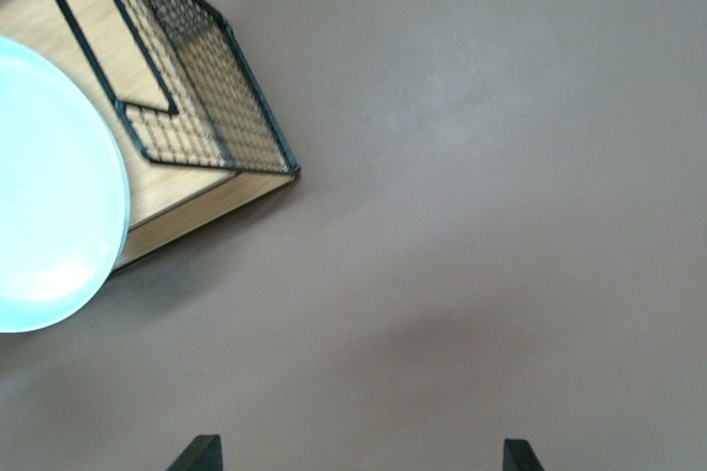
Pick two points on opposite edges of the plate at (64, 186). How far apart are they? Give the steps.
Real size ≈ 15.2 cm
Opposite edges: (64, 74), (64, 318)
Size in pixels = 318 − 74 = 244 px
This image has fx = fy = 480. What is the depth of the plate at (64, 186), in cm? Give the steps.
Distance = focal length × real size ÷ size in pixels = 480 × 15.2 ÷ 244 = 29.9 cm
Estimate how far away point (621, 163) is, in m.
0.432
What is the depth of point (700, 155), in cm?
42.4
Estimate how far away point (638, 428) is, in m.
0.476
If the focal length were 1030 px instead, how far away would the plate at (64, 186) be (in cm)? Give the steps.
Distance = focal length × real size ÷ size in pixels = 1030 × 15.2 ÷ 244 = 64.2 cm
